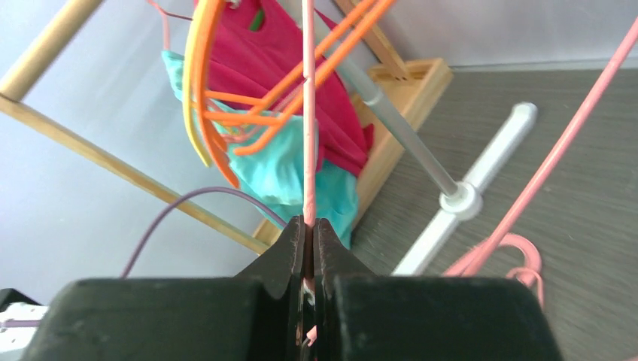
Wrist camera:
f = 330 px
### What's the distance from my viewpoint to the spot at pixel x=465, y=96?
64.2 cm

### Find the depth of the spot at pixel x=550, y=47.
53.4 cm

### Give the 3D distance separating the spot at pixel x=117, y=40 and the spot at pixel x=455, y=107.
66.1 cm

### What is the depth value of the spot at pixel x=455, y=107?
64.3 cm

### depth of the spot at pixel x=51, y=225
63.4 cm

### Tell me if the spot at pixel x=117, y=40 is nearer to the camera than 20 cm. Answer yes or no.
no

